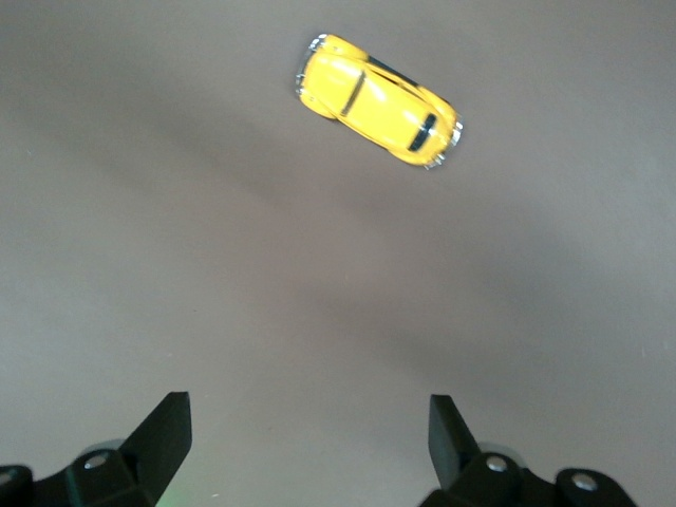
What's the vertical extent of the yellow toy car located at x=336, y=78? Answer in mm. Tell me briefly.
It stands 31 millimeters high.

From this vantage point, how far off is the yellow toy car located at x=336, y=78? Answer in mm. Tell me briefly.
That's 252 millimeters.

